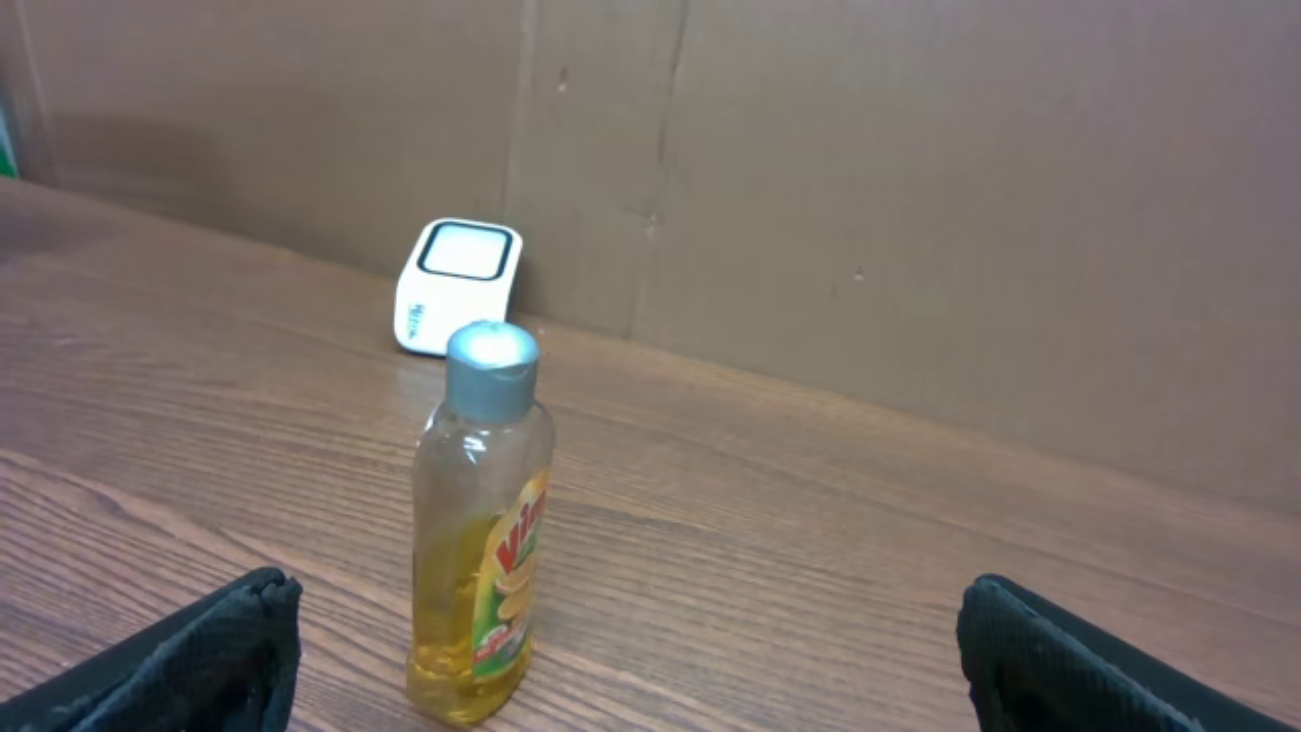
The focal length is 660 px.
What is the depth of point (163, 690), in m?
0.069
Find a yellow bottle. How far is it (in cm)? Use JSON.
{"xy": [490, 434], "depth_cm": 22.3}
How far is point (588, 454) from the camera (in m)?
0.465
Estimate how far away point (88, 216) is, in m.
0.719
